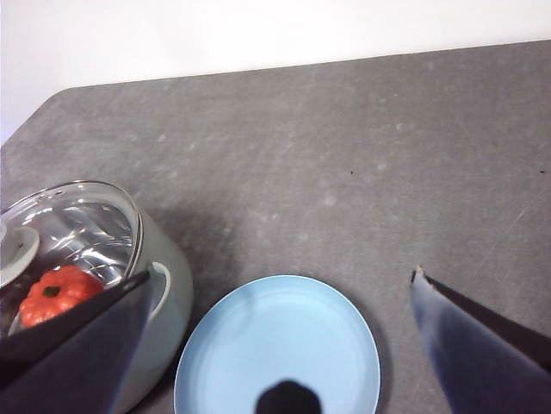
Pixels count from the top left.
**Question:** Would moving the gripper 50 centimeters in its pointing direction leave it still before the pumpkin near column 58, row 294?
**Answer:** No

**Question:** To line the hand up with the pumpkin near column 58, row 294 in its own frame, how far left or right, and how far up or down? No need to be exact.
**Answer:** 22 centimeters to the left / 15 centimeters down

